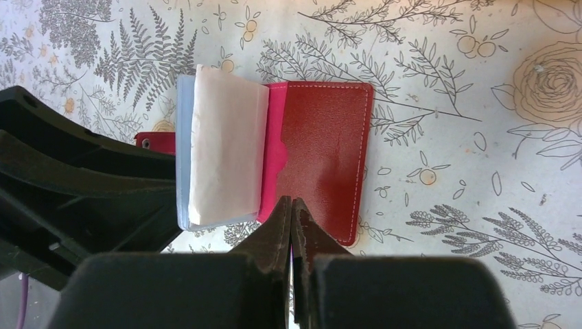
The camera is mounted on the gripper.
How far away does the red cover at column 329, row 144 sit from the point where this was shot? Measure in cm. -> 19.9 cm
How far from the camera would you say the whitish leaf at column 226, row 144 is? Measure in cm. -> 18.5 cm
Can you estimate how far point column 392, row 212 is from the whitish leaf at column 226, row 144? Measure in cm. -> 11.3 cm
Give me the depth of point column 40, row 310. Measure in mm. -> 417 mm
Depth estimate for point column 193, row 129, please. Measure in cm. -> 17.3 cm
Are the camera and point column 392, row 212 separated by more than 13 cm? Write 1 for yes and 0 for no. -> 1
